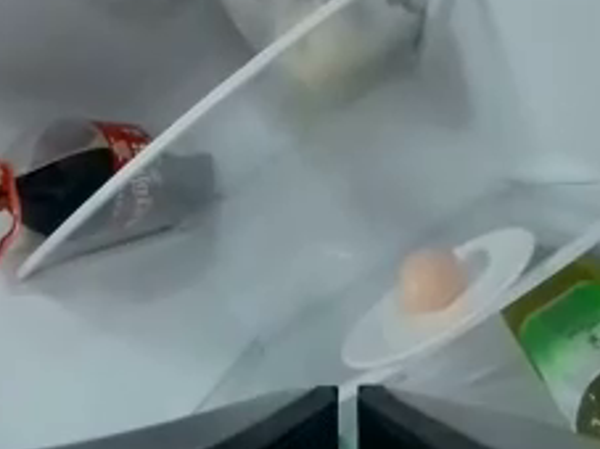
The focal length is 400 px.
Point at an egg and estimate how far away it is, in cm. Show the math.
Position in the image: (432, 276)
Edges: (400, 282), (466, 282)
Apparent size = 466 - 400 = 66 px
True size: about 4.3 cm
Distance from the camera = focal length * true size / apparent size = 400 * 4.3 / 66 = 26.1 cm
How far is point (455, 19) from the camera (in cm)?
29.9
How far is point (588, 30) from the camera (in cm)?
16.4
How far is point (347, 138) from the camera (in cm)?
50.6
